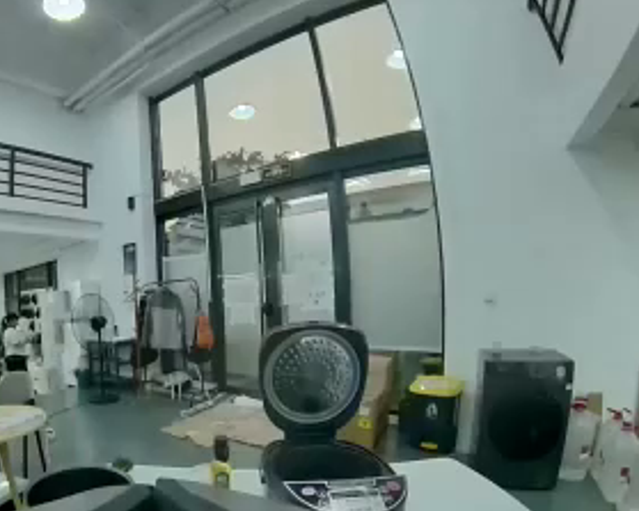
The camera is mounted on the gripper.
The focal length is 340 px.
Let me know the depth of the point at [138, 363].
about 140.4in

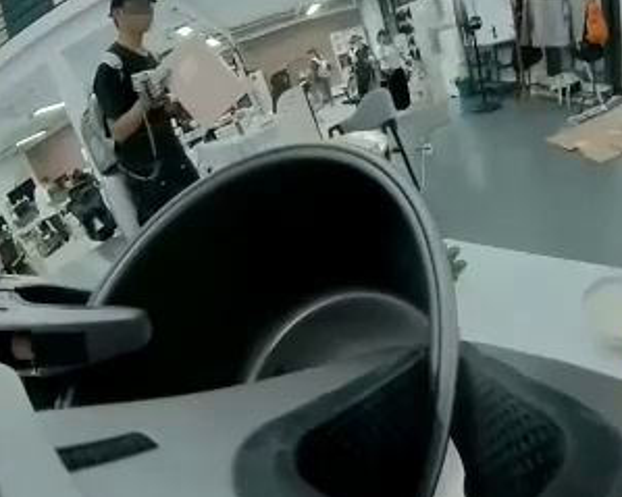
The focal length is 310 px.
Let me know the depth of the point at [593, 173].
about 54.5in

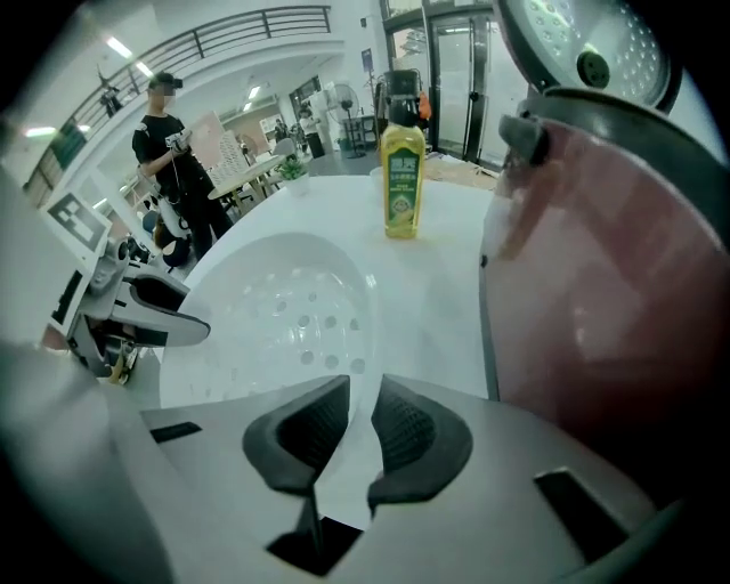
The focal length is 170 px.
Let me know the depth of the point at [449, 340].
about 6.1in

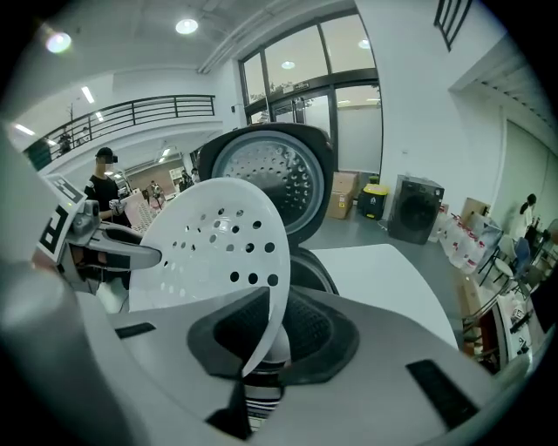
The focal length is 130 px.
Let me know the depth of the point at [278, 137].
about 7.9in

